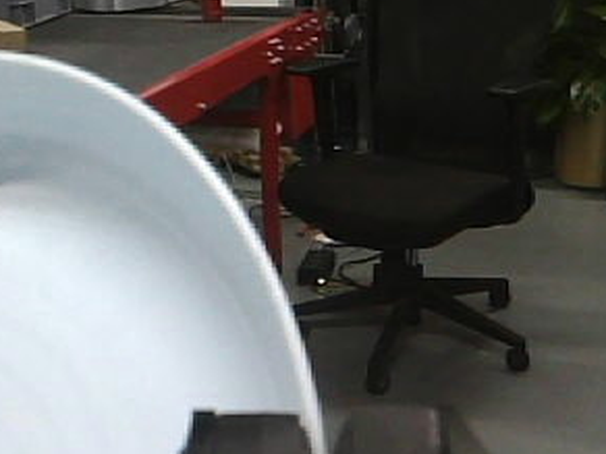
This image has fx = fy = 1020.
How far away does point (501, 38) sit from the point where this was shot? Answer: about 241.6 centimeters
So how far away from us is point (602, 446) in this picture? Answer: about 210.0 centimeters
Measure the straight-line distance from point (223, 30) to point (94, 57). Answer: about 43.8 centimeters
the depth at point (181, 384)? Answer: about 16.4 centimeters
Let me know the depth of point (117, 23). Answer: about 269.8 centimeters
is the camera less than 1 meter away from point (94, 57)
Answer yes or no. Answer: no
